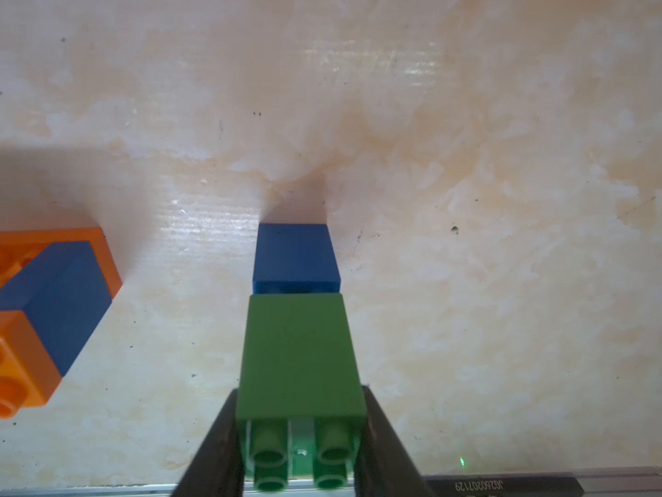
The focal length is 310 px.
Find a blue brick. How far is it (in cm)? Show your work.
Position in the image: (295, 258)
Endpoints: (255, 258), (335, 258)
Apparent size = 335 - 255 = 80 px
Real size ≈ 3.0 cm
Distance from the camera = focal length · real size / apparent size = 310 · 3.0 / 80 = 11.6 cm
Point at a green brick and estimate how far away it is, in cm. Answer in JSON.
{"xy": [299, 347], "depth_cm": 7.6}
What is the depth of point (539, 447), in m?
0.253
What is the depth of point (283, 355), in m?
0.074
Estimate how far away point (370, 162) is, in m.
0.131
